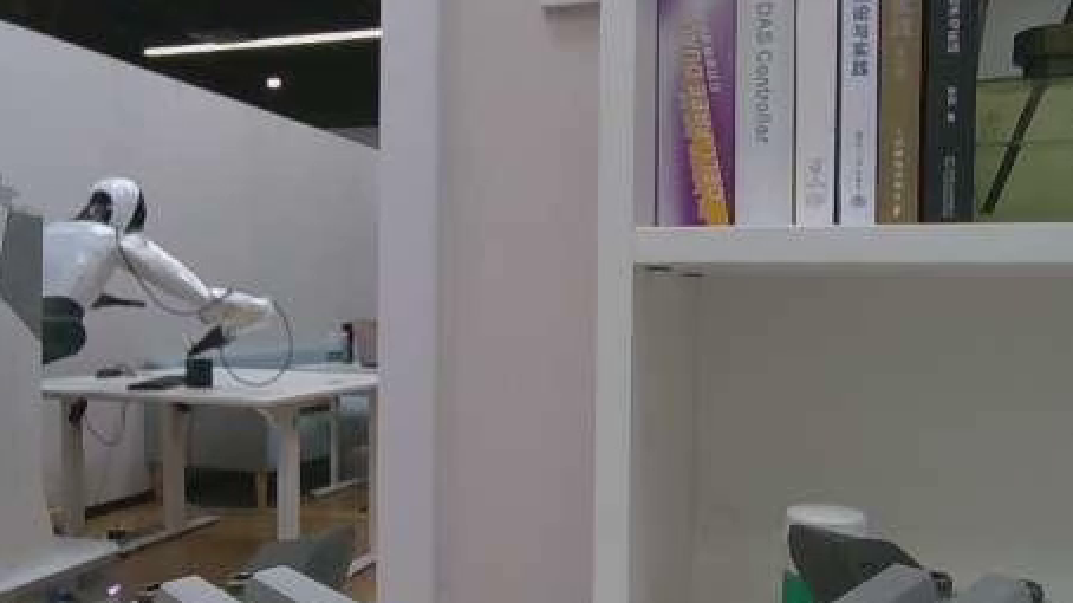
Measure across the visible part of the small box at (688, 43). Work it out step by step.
Real size: about 3.9 cm
Opposite edges: (660, 43), (734, 44)
Size in the image = sqrt((734 - 660)^2 + (44 - 43)^2) = 74 px
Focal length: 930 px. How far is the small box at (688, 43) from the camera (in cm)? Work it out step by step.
Distance from the camera = focal length * real size / size in the image = 930 * 3.9 / 74 = 49.0 cm
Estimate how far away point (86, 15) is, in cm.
696.8
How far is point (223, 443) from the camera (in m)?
4.34
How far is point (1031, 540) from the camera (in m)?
0.61
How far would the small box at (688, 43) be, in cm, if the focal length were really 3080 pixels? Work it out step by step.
Distance from the camera = focal length * real size / size in the image = 3080 * 3.9 / 74 = 162.3 cm
